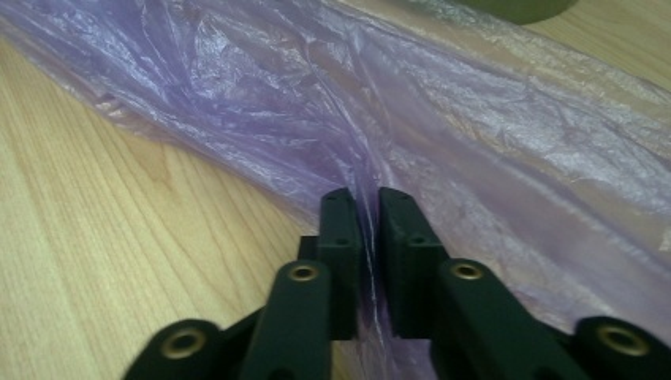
point (333, 100) z distance from camera ... 13.0cm
real distance point (494, 130) to the bag near (443, 125) ... 1.9cm
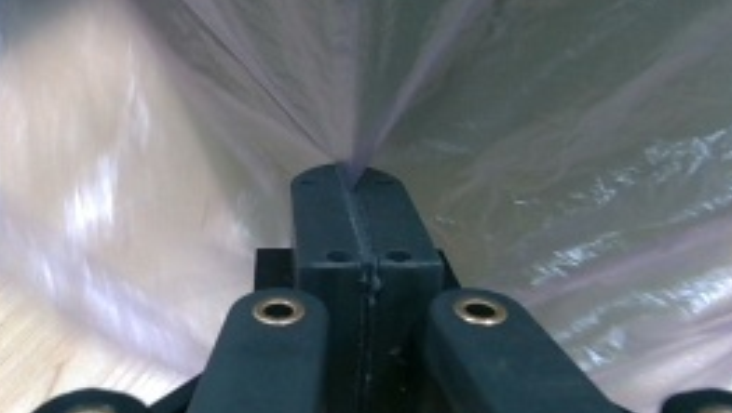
point (417, 221) z distance from camera ... 9.7cm
real distance point (65, 372) to point (57, 319) ... 2.7cm
